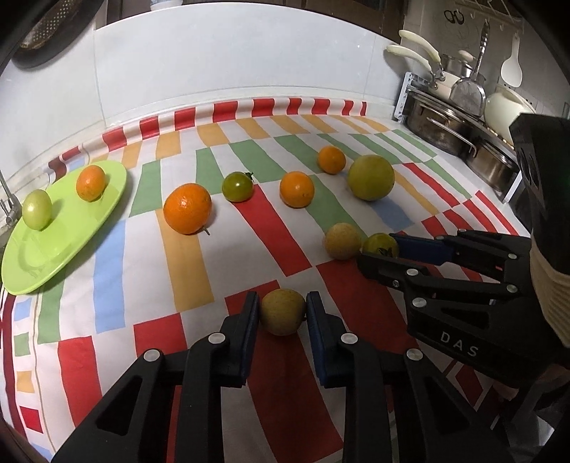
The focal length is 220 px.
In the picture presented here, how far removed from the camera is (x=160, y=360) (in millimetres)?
61

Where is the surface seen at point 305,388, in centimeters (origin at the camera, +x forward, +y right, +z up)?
(10.3, 1.3, -8.2)

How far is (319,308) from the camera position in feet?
0.331

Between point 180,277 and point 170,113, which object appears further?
point 170,113

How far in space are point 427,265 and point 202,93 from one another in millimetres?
430

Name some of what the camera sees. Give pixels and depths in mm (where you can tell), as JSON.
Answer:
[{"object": "small round tan-yellow fruit", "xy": [282, 312], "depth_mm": 105}, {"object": "dark green tomato", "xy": [238, 186], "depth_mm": 186}, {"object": "pale green apple-like fruit", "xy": [36, 208]}, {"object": "big yellow-green citrus", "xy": [371, 177], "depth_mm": 192}, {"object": "small orange mandarin", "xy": [90, 182]}, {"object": "round lime-green plate", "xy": [53, 249]}]

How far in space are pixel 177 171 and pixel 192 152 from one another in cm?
5.0

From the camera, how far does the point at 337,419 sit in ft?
0.295

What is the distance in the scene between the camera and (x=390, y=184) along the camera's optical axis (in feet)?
0.645

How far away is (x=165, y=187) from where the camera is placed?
0.687 feet

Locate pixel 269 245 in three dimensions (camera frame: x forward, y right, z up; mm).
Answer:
(169, -10, -3)

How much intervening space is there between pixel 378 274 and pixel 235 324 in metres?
0.099

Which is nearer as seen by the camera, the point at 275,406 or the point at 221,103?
the point at 275,406

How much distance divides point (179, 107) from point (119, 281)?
1.067 ft

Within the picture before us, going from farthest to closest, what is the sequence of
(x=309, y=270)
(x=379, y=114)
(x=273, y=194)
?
(x=379, y=114) → (x=273, y=194) → (x=309, y=270)

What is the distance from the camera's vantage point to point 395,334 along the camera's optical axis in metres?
0.126

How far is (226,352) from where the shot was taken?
7.3 cm

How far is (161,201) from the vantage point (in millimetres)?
195
